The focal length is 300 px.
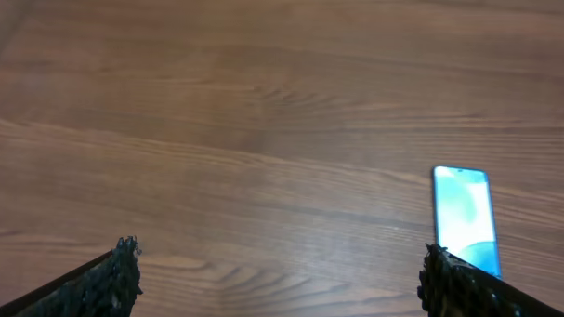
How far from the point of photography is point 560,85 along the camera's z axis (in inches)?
19.74

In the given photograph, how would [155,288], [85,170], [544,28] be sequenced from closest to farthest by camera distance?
[155,288] < [85,170] < [544,28]

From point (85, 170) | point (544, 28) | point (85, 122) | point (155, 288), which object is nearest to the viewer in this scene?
point (155, 288)

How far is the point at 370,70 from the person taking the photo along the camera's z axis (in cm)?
51.8

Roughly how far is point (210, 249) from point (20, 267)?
0.809ft

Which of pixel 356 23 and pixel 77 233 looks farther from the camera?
pixel 356 23

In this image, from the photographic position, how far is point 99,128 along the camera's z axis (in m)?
0.475

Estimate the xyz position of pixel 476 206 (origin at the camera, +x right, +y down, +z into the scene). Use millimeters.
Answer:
(268, 67, 412)

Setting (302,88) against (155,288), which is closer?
(155,288)

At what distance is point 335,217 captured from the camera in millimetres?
416

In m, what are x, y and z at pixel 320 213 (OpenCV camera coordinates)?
(0.053, 0.076, 0.418)

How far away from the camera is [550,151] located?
17.81 inches

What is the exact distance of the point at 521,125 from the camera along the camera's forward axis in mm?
472

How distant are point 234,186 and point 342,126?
0.189 metres

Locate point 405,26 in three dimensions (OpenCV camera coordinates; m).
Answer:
(0.231, -0.247, 0.558)

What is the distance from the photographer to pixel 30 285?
0.384 metres

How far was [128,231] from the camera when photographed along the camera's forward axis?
16.16 inches

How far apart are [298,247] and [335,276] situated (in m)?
0.059

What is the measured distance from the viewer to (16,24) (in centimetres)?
56.7

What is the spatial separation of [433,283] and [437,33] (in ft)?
1.923

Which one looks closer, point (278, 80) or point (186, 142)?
point (186, 142)

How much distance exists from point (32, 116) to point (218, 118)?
30.3cm

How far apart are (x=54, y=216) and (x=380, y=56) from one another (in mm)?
567
